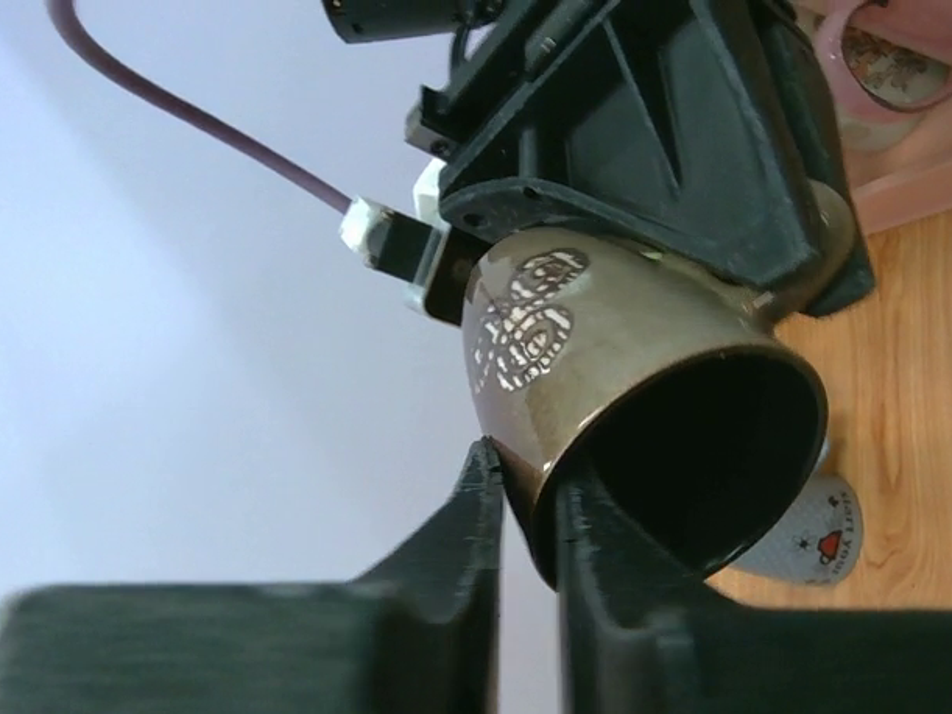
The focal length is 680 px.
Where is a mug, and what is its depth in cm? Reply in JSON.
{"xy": [634, 374], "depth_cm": 11.6}
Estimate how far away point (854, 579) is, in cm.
37.9
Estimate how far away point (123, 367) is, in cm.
56.2
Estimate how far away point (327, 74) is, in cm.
69.2
